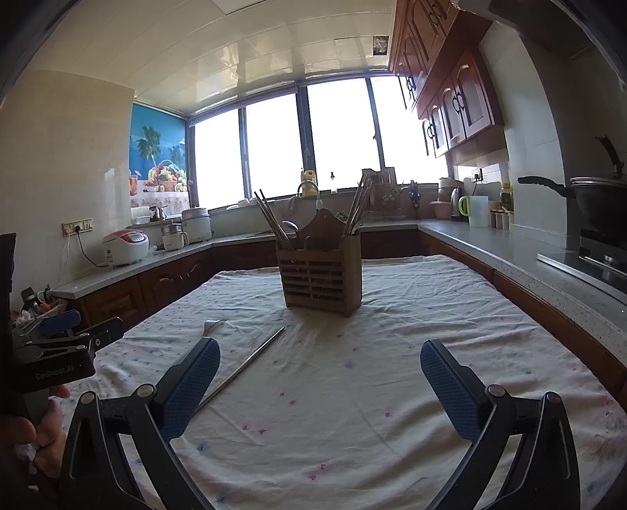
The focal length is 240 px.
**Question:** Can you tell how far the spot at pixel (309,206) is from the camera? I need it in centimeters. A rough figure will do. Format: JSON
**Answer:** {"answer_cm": 196}

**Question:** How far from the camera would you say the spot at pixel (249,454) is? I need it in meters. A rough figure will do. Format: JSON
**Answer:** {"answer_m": 0.15}

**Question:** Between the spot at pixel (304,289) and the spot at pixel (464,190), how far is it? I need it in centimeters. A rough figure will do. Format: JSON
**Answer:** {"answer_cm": 136}

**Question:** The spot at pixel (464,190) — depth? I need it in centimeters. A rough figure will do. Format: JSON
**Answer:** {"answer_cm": 127}

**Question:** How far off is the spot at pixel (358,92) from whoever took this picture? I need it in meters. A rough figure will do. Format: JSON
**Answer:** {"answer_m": 1.83}

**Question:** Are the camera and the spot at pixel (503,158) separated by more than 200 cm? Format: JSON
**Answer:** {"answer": false}

